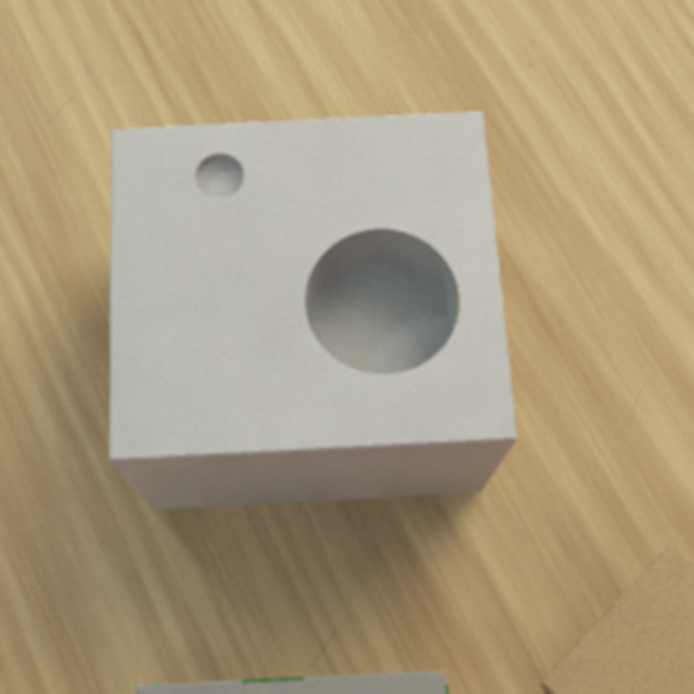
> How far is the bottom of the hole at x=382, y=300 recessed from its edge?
23mm
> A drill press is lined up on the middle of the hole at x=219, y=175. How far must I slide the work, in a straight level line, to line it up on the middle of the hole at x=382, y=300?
54mm
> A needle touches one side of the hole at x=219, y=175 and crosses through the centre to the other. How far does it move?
13mm
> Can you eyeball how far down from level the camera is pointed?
72°
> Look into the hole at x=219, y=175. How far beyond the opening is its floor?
4mm
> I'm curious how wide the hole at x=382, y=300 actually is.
39mm
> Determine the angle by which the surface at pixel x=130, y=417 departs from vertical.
90°
